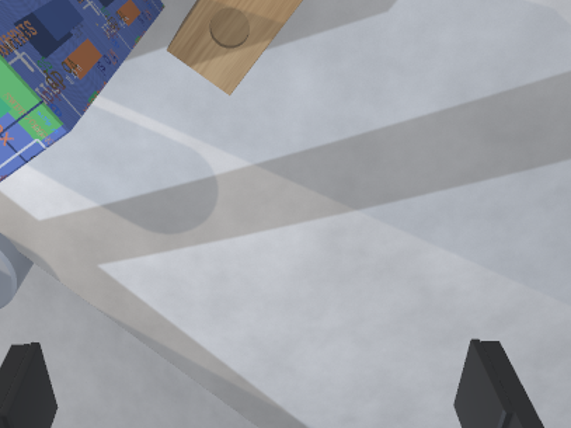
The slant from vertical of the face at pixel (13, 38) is 0°.
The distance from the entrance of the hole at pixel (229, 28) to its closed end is 0.2 in.
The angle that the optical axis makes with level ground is 58°.
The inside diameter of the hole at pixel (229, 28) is 0.9 in.
